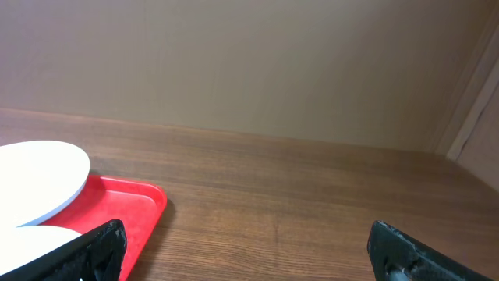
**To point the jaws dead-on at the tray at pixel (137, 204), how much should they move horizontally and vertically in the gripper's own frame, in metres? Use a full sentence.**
The alignment correction needed for the tray at pixel (137, 204) in the gripper's own frame is 0.157 metres left and 0.161 metres down.

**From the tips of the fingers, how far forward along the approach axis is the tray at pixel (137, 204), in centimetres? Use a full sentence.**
The tray at pixel (137, 204) lies ahead of the gripper tips, along the gripper axis, by 21.3 centimetres.

